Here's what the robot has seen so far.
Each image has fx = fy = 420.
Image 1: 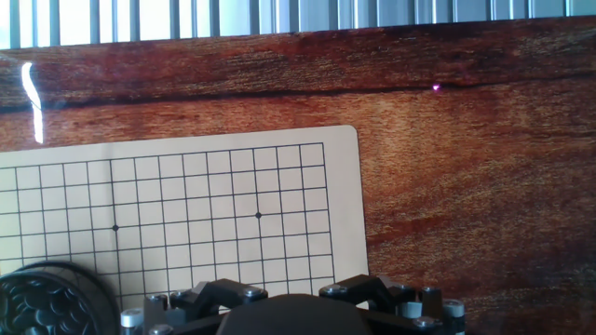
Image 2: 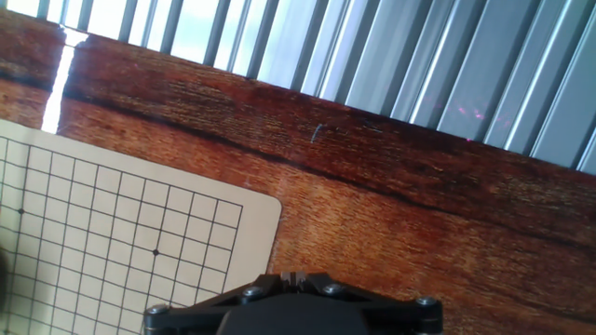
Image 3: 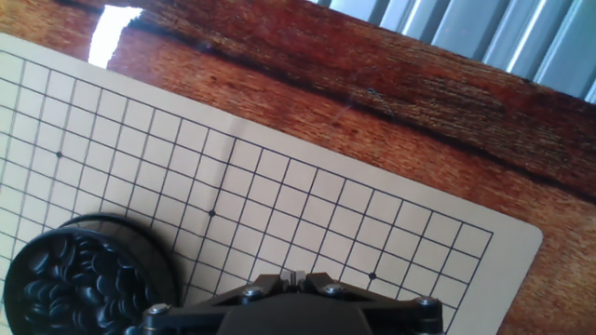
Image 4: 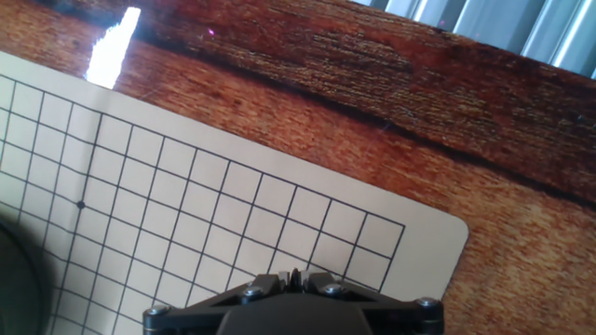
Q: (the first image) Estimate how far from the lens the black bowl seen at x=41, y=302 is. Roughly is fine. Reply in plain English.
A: The black bowl seen at x=41, y=302 appears at a camera distance of 15 inches.
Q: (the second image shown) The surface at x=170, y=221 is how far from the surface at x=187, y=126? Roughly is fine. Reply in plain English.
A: As the crow flies, the surface at x=187, y=126 to the surface at x=170, y=221 is 4 inches.
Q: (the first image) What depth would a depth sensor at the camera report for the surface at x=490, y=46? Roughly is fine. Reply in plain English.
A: The distance between the lens and the surface at x=490, y=46 is 17 inches.
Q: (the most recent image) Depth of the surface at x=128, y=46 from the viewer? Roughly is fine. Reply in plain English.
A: The distance between the camera and the surface at x=128, y=46 comes out to 11 inches.
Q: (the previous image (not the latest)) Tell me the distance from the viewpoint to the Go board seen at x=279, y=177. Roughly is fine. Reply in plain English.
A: The image puts the Go board seen at x=279, y=177 at a depth of 13 inches.
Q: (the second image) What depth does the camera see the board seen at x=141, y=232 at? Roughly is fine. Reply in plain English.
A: The distance from the camera to the board seen at x=141, y=232 is 16 inches.
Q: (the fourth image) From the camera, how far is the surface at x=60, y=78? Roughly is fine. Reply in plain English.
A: Looking through the camera, the surface at x=60, y=78 is about 11 inches away.
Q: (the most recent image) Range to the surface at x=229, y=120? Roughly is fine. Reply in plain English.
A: From where the picture was taken, the surface at x=229, y=120 is about 11 inches away.
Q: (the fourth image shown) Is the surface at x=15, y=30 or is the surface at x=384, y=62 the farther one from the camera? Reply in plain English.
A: Given the surface at x=15, y=30 and the surface at x=384, y=62, the farther one from the lens is the surface at x=15, y=30.
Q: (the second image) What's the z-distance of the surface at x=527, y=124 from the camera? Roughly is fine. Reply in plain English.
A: Seen from the camera, the surface at x=527, y=124 lies at a depth of 14 inches.
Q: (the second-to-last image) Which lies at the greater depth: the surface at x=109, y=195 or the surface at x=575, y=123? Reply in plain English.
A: Looking at the surface at x=109, y=195 and the surface at x=575, y=123, the one further back is the surface at x=109, y=195.
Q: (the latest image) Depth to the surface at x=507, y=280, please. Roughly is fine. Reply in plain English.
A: The distance between the lens and the surface at x=507, y=280 is 10 inches.
